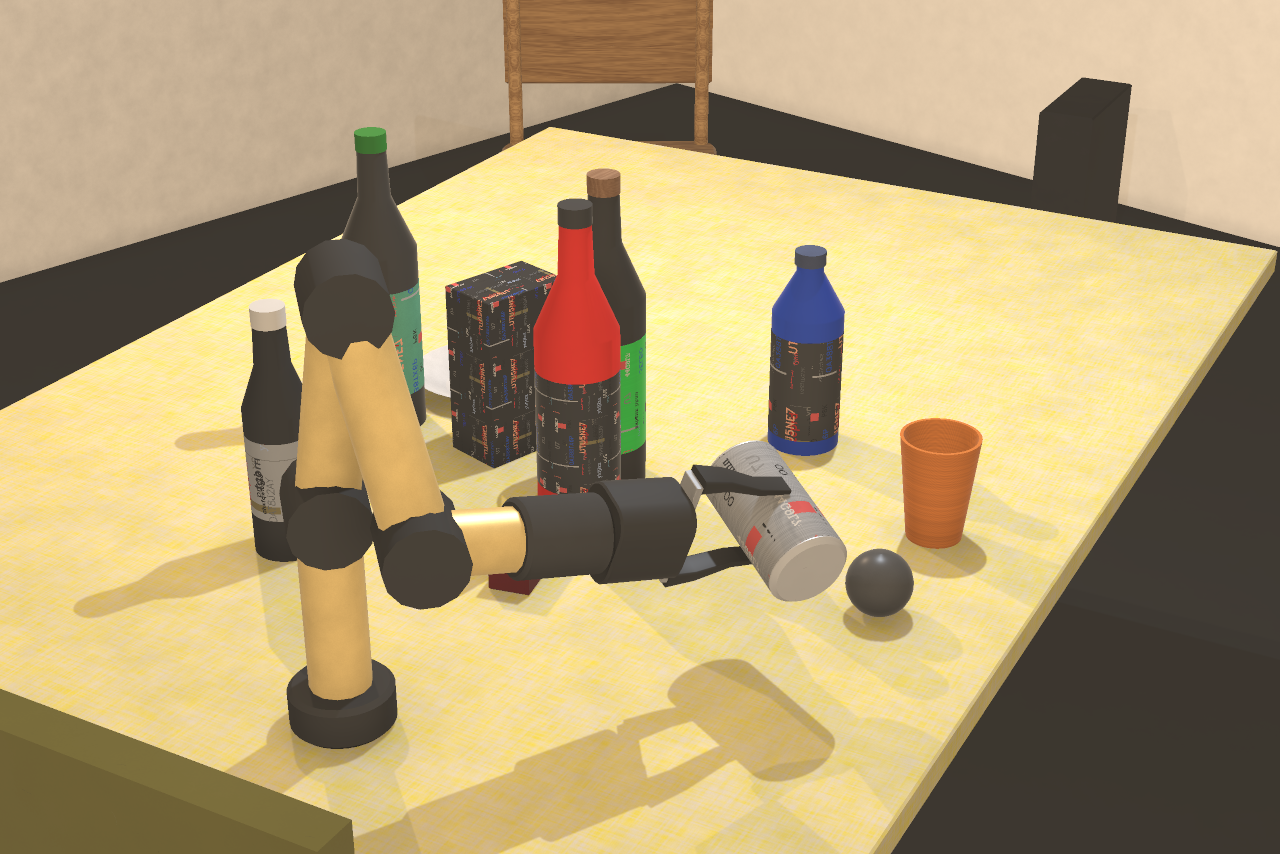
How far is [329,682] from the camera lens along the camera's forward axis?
55.22 inches

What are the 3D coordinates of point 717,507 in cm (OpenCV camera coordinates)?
(6.0, 6.3, 147.4)

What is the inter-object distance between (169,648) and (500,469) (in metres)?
0.399

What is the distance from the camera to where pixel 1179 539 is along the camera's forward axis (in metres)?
3.358

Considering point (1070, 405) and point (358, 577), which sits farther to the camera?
point (1070, 405)

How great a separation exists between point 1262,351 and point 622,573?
304.3 cm

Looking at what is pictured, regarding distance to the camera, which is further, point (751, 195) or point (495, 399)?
point (751, 195)

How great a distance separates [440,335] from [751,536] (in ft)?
2.494

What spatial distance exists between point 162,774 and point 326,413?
633 millimetres

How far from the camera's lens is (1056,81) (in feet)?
16.222

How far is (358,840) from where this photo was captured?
4.322 feet

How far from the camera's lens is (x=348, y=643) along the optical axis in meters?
1.390

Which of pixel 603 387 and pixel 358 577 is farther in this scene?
pixel 603 387

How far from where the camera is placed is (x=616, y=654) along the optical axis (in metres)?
1.527

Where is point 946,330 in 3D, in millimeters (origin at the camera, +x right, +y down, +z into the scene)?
(343, -108, 2113)

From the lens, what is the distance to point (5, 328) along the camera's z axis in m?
4.194

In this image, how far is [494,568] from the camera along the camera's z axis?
1326 mm
